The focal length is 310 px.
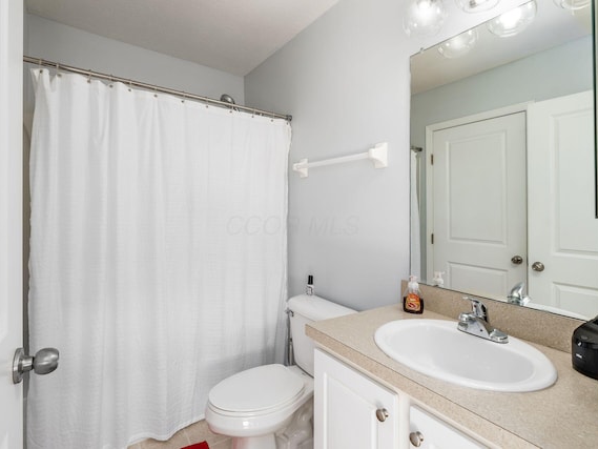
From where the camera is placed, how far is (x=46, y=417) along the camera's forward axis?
140cm

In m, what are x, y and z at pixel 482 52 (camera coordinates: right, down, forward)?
(0.68, -0.64, 1.15)

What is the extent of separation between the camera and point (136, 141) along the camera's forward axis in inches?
62.3

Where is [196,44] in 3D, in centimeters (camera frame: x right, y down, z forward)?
(-73, -126, 213)

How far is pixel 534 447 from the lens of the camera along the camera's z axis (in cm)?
53

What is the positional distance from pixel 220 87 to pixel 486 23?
77.7 inches

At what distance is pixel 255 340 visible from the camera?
2.00 metres

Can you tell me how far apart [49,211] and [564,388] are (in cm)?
190

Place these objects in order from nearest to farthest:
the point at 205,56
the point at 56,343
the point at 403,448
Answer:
the point at 403,448 → the point at 56,343 → the point at 205,56

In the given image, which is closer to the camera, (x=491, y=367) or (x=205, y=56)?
(x=491, y=367)

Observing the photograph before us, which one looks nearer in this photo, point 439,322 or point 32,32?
point 439,322

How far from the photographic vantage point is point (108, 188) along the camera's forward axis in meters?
1.52

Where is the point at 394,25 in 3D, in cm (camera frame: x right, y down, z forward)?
(44, -92, 143)

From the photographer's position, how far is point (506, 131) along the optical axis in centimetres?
109

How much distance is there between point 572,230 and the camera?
952 millimetres

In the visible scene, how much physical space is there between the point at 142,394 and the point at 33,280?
2.63ft

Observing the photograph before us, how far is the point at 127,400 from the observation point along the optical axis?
158 centimetres

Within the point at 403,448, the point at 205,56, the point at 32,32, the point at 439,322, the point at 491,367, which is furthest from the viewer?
the point at 205,56

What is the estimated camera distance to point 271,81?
2294 mm

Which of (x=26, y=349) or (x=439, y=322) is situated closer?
(x=439, y=322)

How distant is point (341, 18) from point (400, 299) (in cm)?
153

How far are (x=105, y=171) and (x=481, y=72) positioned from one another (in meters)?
1.70

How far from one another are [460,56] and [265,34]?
1.33 m
